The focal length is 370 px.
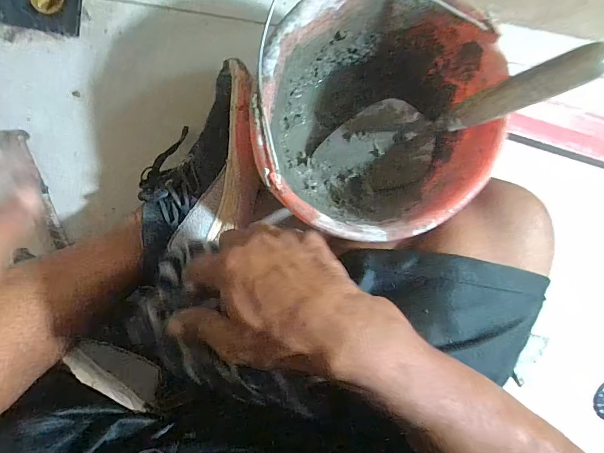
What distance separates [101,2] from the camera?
446 mm

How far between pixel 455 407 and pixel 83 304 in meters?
0.327

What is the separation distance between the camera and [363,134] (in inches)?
16.69

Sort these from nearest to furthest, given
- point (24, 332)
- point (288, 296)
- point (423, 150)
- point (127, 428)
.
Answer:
point (288, 296), point (24, 332), point (127, 428), point (423, 150)

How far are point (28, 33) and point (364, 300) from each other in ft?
1.693

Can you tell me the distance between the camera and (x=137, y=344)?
1.277 feet

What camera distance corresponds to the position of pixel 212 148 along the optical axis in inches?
15.15

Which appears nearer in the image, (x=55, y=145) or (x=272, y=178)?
(x=272, y=178)

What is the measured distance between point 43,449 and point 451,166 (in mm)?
466

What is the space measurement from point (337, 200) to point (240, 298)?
22.1 cm

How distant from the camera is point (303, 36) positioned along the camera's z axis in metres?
0.353

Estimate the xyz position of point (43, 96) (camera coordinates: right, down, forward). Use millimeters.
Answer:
(-325, -163, 439)

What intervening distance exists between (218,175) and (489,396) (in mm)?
302

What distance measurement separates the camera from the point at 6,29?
0.431m

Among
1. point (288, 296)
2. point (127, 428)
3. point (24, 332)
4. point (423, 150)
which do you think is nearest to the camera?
point (288, 296)

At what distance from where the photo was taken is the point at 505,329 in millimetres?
355

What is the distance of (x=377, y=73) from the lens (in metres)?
0.437

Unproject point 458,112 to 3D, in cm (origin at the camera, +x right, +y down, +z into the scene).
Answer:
(14.7, -10.8, 35.7)

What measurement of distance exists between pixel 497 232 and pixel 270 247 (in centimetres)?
23.4

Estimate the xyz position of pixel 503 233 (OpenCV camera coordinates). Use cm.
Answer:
(19.1, 0.6, 36.1)

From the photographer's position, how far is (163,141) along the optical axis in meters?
0.463

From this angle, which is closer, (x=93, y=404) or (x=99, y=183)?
(x=93, y=404)

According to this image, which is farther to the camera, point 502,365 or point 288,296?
point 502,365
